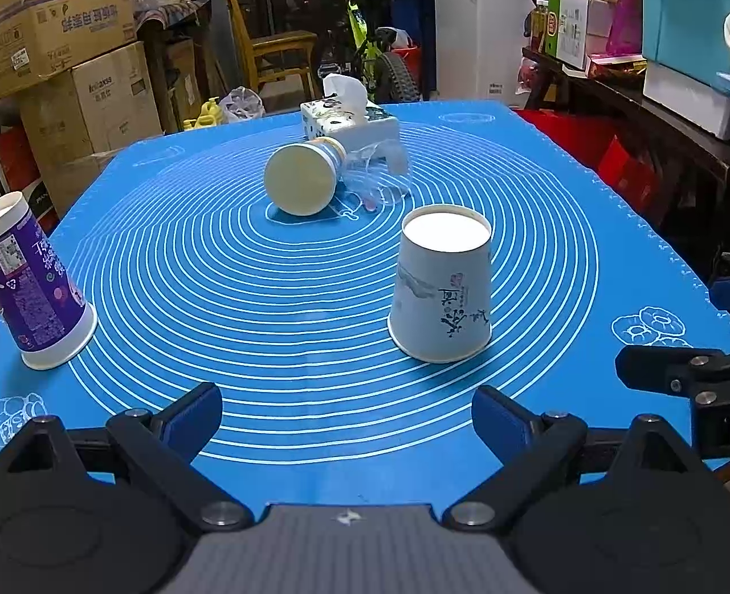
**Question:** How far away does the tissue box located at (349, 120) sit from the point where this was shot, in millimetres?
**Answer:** 460 millimetres

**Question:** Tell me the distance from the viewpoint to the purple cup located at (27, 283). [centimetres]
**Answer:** 22.9 centimetres

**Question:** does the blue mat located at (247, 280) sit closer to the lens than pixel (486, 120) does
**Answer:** yes

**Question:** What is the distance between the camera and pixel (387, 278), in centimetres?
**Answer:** 32.5 centimetres

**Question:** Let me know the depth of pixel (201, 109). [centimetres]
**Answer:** 165.3 centimetres

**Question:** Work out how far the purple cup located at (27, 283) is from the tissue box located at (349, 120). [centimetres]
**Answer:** 37.2 centimetres

